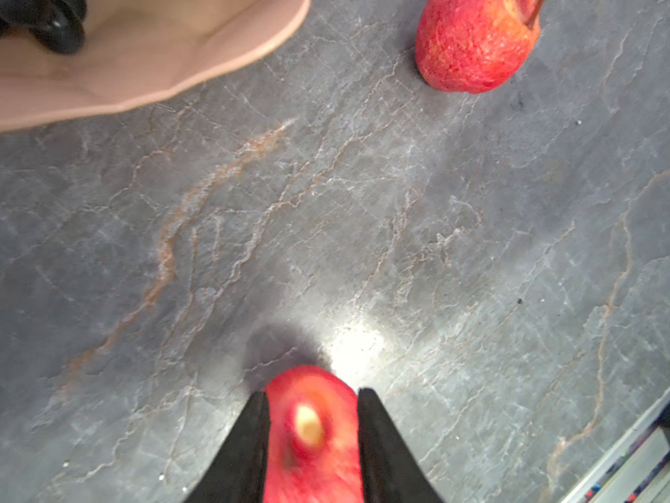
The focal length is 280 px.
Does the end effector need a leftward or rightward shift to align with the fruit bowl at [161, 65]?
left
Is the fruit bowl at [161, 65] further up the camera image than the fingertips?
yes
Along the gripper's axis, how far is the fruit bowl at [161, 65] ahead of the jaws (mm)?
67 mm
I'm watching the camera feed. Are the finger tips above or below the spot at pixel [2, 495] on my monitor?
above
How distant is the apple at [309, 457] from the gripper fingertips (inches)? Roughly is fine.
1 in
